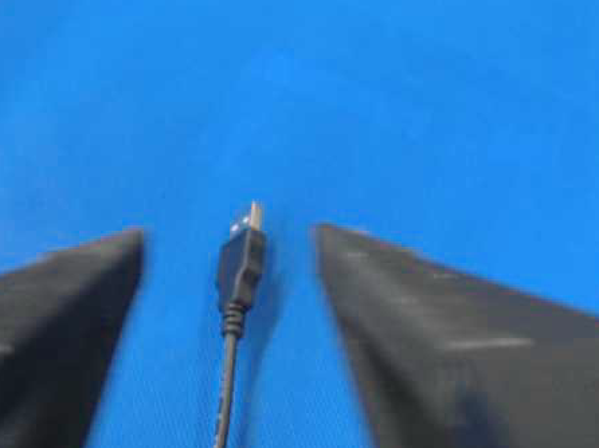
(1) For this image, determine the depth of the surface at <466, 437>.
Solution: Approximately 0.082 m
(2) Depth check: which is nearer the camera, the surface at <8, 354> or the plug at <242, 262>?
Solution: The surface at <8, 354>
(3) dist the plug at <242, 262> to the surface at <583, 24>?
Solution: Approximately 0.214 m
